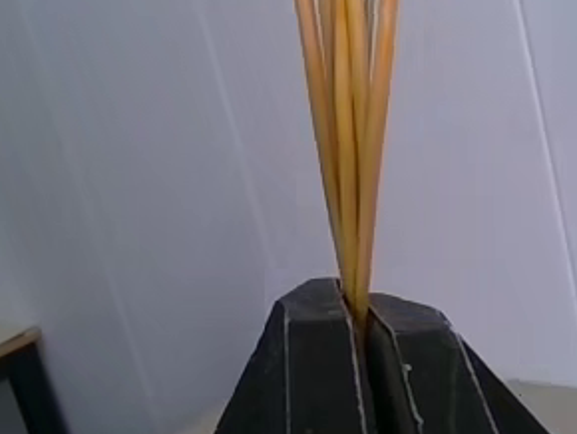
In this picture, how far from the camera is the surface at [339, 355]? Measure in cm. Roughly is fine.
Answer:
7 centimeters
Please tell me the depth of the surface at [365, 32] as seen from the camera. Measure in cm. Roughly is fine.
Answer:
9 centimeters
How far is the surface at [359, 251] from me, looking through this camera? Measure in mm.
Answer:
87 millimeters
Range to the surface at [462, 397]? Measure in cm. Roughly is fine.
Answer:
7 centimeters
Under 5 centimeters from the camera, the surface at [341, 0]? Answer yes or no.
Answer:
No
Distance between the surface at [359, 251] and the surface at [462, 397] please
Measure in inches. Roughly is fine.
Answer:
1 inch
